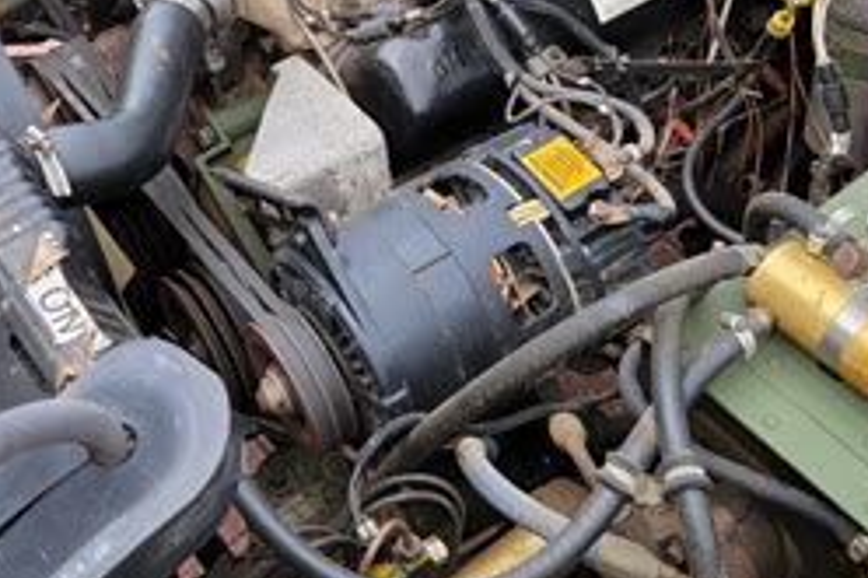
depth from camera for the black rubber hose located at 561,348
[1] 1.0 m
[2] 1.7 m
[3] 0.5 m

[2] 1.7 m

